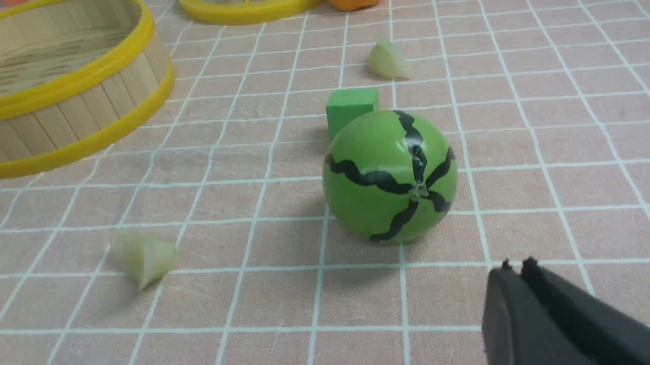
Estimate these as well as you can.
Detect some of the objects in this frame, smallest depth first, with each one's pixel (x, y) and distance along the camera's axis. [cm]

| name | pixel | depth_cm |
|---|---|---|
| green striped watermelon ball | [389, 177] | 23.2 |
| green block | [343, 106] | 32.9 |
| yellow round wooden basket | [77, 77] | 36.5 |

